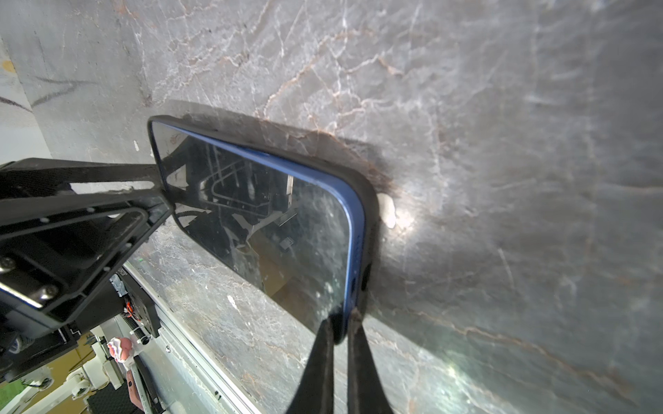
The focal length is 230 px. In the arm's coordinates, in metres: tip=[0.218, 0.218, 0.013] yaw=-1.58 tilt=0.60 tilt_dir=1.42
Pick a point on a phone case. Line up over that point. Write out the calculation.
Phone case: at (372, 222)
Where the gripper would land: (355, 306)
Error right in the picture: about 0.008 m
Error up in the picture: about 0.044 m
Picture right, in the arm's axes = (cos(yaw), sin(yaw)) = (cos(-1.58), sin(-1.58)) = (-0.009, -1.000)
Picture up, in the arm's axes = (-sin(yaw), cos(yaw)) = (1.000, -0.009)
Move = error right * picture right + error up * picture up = 0.008 * (-0.009, -1.000) + 0.044 * (1.000, -0.009) = (0.044, -0.008) m
Target = tip + move = (0.218, 0.218) + (0.044, -0.008) = (0.262, 0.210) m
Distance to move = sqrt(0.044^2 + (-0.008)^2) = 0.045 m
Lined up already (within 0.02 m)? 0.045 >= 0.02, so no
